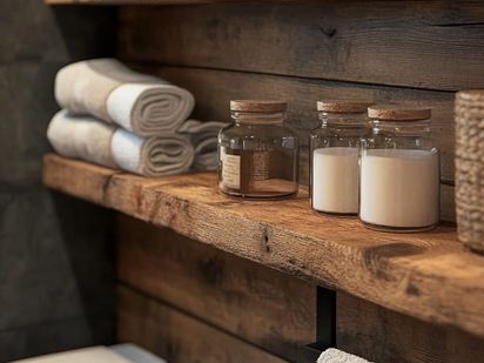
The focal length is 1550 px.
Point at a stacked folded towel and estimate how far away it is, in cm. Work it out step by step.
Position in the image: (121, 119)
Opposite edges: (54, 93), (193, 145)
Apparent size = sqrt((193 - 54)^2 + (145 - 93)^2) = 148 px
Physical size: about 23.2 cm
Distance from the camera = focal length * physical size / apparent size = 1550 * 23.2 / 148 = 243.0 cm
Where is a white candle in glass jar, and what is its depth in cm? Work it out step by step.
Position in the image: (400, 188)
Opposite edges: (361, 168), (438, 208)
Apparent size = sqrt((438 - 361)^2 + (208 - 168)^2) = 87 px
Physical size: about 10.9 cm
Distance from the camera = focal length * physical size / apparent size = 1550 * 10.9 / 87 = 194.2 cm
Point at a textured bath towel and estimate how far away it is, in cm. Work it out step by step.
Position in the image: (118, 146)
Opposite edges: (47, 130), (192, 162)
Apparent size = sqrt((192 - 47)^2 + (162 - 130)^2) = 148 px
Physical size: about 23.3 cm
Distance from the camera = focal length * physical size / apparent size = 1550 * 23.3 / 148 = 244.0 cm
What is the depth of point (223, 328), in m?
2.497
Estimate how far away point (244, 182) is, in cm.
217.4
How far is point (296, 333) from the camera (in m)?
2.324
